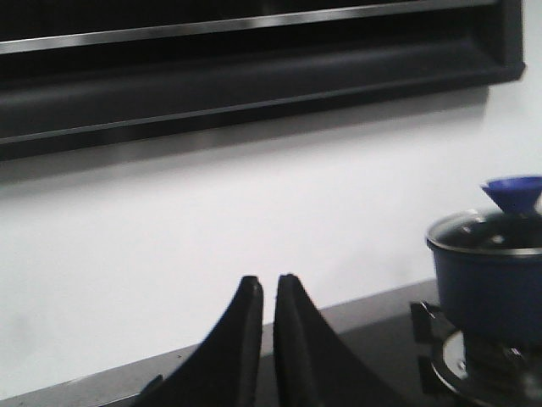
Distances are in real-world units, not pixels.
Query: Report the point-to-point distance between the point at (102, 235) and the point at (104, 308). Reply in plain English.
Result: Close to 102 millimetres.
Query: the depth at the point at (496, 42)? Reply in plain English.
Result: The point at (496, 42) sits about 617 millimetres away.
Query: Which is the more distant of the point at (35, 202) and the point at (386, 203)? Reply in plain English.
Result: I think the point at (386, 203).
